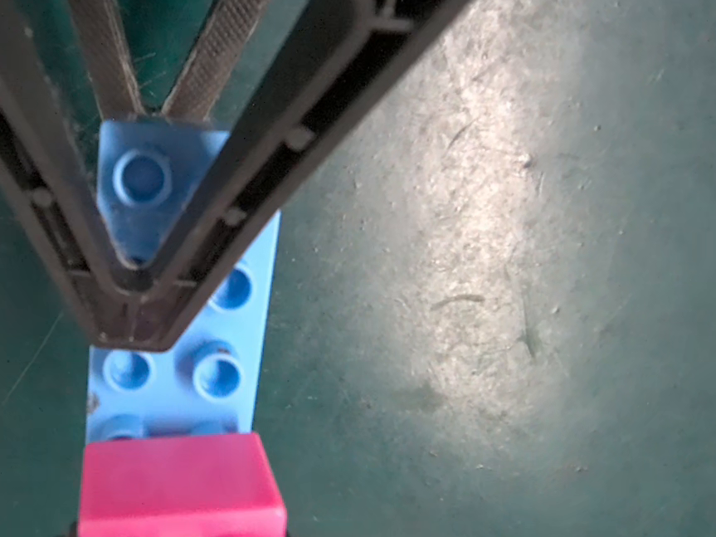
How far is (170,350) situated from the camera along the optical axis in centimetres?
9.8

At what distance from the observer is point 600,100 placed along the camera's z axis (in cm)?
19.6

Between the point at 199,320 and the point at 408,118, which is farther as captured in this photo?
the point at 408,118

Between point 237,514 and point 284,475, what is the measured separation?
12.2cm

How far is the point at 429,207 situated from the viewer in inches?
7.41

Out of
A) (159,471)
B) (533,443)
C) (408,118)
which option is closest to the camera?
(159,471)

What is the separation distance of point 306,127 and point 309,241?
108 millimetres

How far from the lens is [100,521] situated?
0.074m

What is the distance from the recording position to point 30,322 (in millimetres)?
156

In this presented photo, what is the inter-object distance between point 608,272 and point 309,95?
0.548ft

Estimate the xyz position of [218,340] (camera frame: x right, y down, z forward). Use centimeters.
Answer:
(-2.6, 1.3, 10.2)

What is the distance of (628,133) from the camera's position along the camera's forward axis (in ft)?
0.661

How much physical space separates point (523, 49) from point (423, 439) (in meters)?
0.120

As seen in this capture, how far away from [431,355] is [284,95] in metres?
0.143

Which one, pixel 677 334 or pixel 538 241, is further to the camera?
pixel 677 334

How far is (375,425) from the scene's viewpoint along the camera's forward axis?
20.2 centimetres

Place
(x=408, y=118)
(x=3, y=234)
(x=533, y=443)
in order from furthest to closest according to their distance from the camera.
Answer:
(x=533, y=443)
(x=408, y=118)
(x=3, y=234)

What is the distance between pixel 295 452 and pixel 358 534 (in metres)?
0.040

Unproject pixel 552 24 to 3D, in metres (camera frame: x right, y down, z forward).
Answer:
(0.052, -0.066, 0.185)

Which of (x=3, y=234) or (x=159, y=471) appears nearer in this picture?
(x=159, y=471)

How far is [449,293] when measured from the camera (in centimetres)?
19.8

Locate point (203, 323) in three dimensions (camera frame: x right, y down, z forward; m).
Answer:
(-0.029, 0.010, 0.101)

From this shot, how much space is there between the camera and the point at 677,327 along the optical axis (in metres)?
0.225
